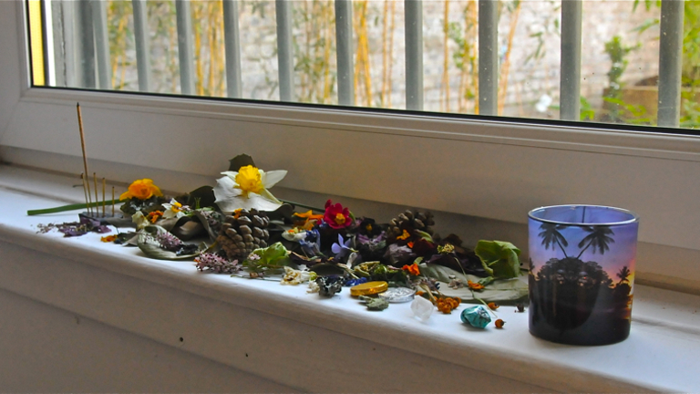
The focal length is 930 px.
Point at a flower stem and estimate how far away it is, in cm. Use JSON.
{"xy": [66, 208], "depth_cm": 98.9}
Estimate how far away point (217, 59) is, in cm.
105.7
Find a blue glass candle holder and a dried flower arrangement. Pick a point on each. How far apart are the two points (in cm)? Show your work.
Blue glass candle holder: at (581, 273), depth ≈ 63.9 cm
Dried flower arrangement: at (317, 246), depth ≈ 81.1 cm
Difference in the image plane ≈ 18.8 cm
Depth difference = 81.1 − 63.9 = 17.2 cm
Distance = √(difference in the image plane² + depth difference²) = √(18.8² + 17.2²) = 25.5 cm
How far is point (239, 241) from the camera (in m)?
0.80
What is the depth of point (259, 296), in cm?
74.4
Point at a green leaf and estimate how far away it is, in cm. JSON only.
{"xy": [486, 295], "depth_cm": 72.9}
